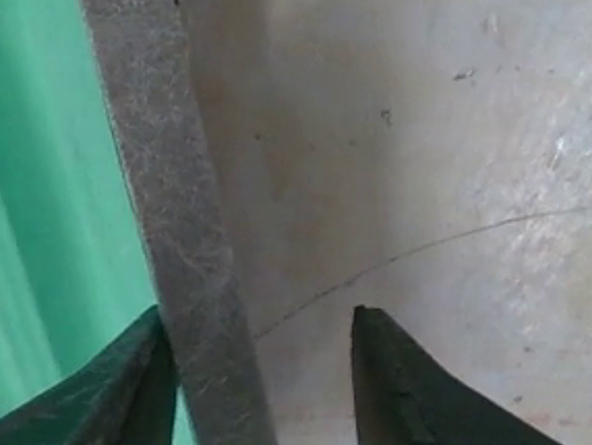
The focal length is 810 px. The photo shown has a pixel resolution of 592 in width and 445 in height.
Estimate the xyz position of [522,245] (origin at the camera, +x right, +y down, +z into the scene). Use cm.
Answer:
(4.9, 0.5, 17.4)

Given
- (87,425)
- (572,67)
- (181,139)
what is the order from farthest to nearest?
1. (572,67)
2. (181,139)
3. (87,425)

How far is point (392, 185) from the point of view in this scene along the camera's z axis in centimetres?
17.3

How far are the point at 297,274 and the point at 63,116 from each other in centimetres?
6.1

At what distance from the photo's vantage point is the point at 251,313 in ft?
0.611

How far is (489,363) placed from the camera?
18.3 cm

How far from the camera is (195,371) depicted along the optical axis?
0.128 m

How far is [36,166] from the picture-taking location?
0.559ft

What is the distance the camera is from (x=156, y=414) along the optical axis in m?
0.117

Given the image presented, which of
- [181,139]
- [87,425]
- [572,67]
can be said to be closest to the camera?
[87,425]

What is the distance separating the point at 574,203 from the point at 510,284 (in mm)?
22

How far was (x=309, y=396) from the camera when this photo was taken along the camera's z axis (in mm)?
191

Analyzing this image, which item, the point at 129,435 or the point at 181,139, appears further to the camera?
the point at 181,139

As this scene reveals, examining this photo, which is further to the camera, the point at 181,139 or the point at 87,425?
the point at 181,139

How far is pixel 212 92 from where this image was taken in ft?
0.564

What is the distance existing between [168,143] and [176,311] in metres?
0.026

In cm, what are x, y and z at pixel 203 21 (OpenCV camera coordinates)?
(-1.9, -4.2, 16.7)

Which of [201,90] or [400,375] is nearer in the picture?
[400,375]

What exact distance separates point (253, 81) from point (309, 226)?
3.4cm

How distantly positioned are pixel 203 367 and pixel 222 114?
0.063m

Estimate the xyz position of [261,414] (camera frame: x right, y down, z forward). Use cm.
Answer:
(-0.6, 3.3, 13.9)

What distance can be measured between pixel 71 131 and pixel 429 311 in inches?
3.40

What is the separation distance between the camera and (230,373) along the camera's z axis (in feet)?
0.435
